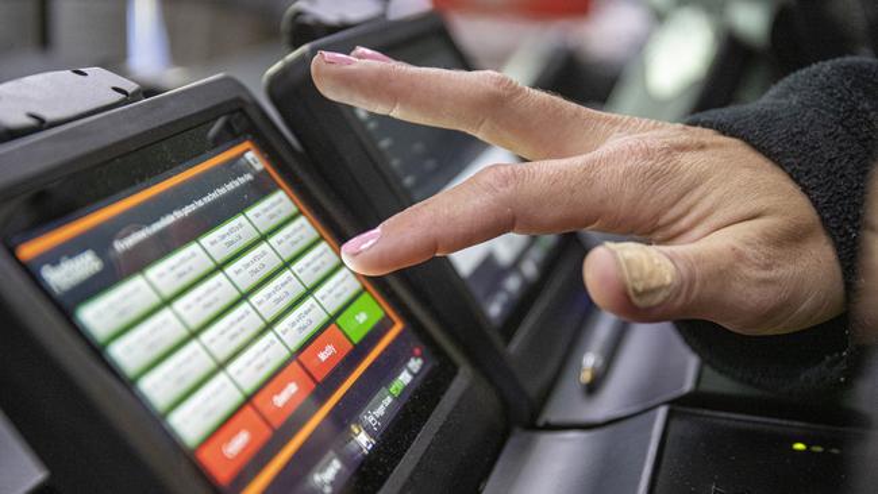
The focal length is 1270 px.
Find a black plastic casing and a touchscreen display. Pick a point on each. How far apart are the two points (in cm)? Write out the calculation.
Black plastic casing: pixel (388, 196), depth ~ 47.6 cm
Touchscreen display: pixel (446, 170), depth ~ 54.4 cm
Gap across the image ~ 2.6 cm
Depth gap = 54.4 - 47.6 = 6.8 cm
Total distance = sqrt(gap across the image**2 + depth gap**2) = sqrt(2.6**2 + 6.8**2) = 7.3 cm
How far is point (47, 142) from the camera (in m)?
0.37
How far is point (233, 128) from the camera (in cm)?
42.9
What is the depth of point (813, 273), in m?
0.40
